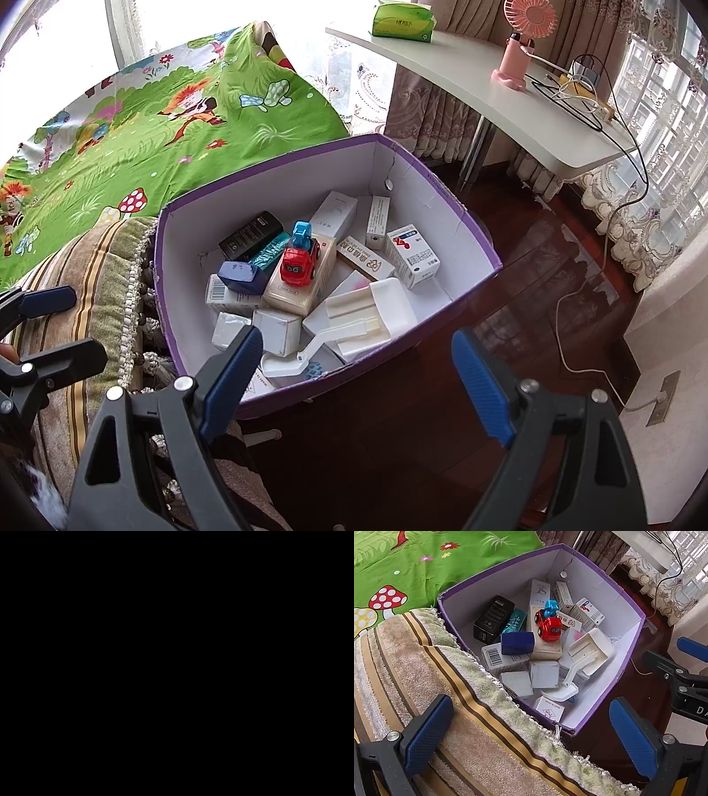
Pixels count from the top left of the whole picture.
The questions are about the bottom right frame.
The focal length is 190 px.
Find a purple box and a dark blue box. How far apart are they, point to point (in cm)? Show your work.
Purple box: pixel (598, 572), depth ≈ 36.6 cm
Dark blue box: pixel (518, 642), depth ≈ 26.7 cm
Difference across the image ≈ 21.9 cm
Depth difference = 36.6 - 26.7 = 9.9 cm
Straight-line distance = √(difference across the image² + depth difference²) = √(21.9² + 9.9²) = 24.0 cm
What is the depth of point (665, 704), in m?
0.977
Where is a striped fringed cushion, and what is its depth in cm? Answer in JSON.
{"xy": [478, 748], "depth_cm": 8.8}
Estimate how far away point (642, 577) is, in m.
1.325
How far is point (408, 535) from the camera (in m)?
0.276
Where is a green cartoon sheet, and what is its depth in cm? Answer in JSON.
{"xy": [379, 552], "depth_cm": 23.7}
